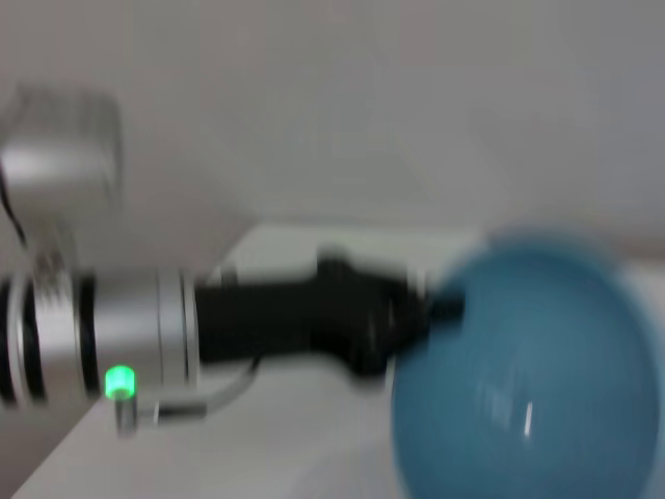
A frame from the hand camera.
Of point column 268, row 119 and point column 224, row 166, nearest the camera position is point column 268, row 119.
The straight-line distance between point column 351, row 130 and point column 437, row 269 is 15.2 cm.
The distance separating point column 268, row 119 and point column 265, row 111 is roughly 0.9 cm.
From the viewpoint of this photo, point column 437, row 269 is 56.8 cm away.
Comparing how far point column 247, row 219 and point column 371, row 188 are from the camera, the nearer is point column 371, row 188.
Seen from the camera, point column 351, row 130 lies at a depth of 58.6 cm.
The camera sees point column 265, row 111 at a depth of 62.6 cm.
